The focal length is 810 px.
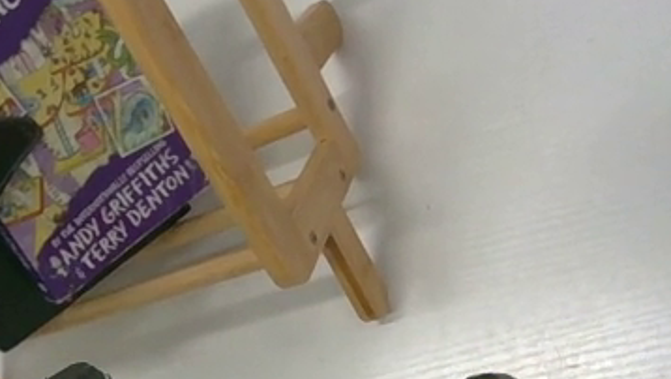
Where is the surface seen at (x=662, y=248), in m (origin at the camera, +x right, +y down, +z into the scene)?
(0.169, 0.032, 0.425)

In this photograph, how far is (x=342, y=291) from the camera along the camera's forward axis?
509 mm

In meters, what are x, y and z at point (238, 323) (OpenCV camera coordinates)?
(-0.066, 0.091, 0.540)

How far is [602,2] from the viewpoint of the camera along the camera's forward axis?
0.47 metres

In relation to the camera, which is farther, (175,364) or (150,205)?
(175,364)

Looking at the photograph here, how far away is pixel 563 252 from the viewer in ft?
1.47

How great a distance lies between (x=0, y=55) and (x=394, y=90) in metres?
0.23

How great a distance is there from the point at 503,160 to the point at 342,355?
6.00 inches

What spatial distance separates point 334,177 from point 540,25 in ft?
0.49

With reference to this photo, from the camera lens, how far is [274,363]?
0.52m

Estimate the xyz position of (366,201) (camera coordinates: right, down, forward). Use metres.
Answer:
(0.019, 0.009, 0.515)

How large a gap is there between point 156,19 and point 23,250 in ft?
0.58

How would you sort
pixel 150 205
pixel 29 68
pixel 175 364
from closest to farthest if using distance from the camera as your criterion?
1. pixel 29 68
2. pixel 150 205
3. pixel 175 364

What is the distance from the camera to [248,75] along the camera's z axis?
58.7cm

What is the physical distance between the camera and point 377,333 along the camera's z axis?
0.49 meters

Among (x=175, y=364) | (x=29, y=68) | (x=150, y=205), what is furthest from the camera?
(x=175, y=364)

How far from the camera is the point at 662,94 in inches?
17.56

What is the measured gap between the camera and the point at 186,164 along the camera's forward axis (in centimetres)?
50.1

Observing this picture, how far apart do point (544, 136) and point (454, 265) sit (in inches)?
3.51

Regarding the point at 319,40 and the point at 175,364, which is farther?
the point at 175,364

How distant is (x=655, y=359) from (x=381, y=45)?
25.6cm

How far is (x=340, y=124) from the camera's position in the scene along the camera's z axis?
1.650 ft
